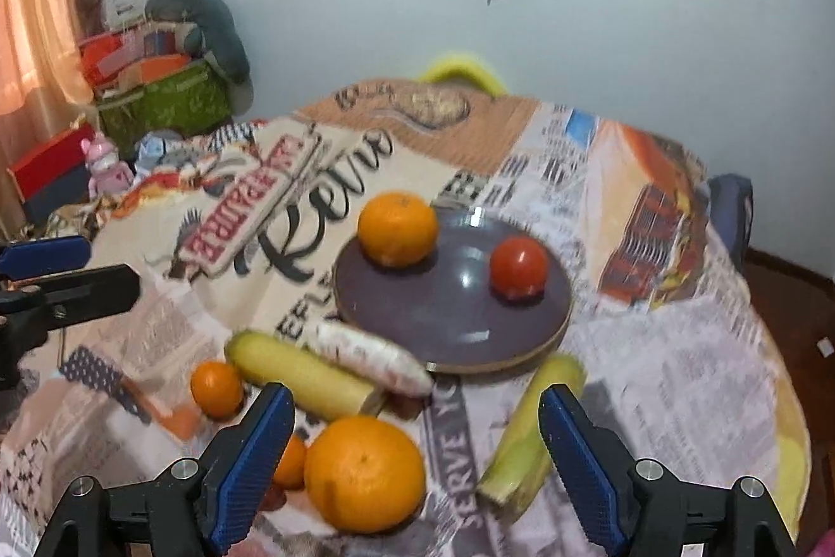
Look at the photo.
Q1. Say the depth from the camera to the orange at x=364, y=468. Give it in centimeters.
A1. 17.2

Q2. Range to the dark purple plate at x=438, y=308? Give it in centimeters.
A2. 31.0

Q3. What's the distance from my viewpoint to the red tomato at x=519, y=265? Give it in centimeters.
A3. 29.1

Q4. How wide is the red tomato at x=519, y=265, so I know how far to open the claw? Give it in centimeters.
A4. 4.6

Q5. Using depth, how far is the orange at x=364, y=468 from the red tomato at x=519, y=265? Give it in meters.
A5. 0.189

